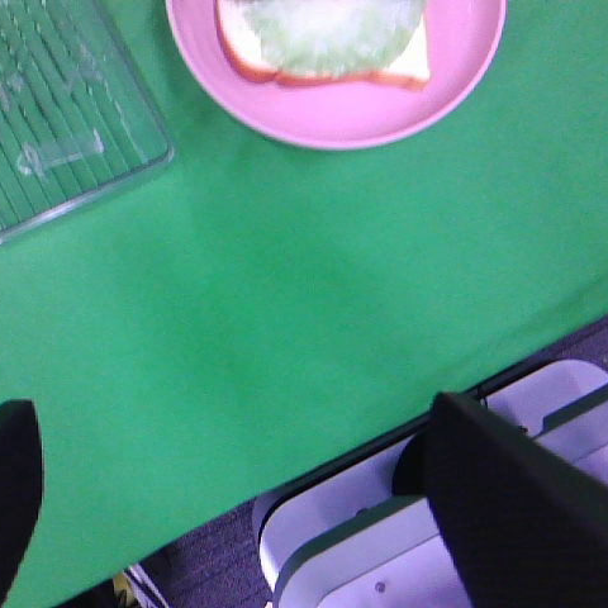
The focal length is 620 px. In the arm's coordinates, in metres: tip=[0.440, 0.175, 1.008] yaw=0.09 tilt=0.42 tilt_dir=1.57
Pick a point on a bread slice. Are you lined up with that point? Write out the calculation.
Bread slice: at (241, 43)
Going straight down, the gripper lands at: (203, 348)
Offset right in the picture ≈ 0.019 m
Offset up in the picture ≈ 0.190 m
Picture right, in the arm's axes = (cos(yaw), sin(yaw)) = (cos(0.09), sin(0.09)) = (0.996, 0.090)
Picture up, in the arm's axes = (-sin(yaw), cos(yaw)) = (-0.090, 0.996)
Move = offset right × picture right + offset up × picture up = 0.019 × (0.996, 0.090) + 0.190 × (-0.090, 0.996) = (0.002, 0.191) m
Goal = tip + move = (0.440, 0.175) + (0.002, 0.191) = (0.442, 0.366) m
Length of the move = √(0.002² + 0.191²) = 0.191 m
Lined up (within 0.02 m)? 0.191 ≥ 0.02, so no
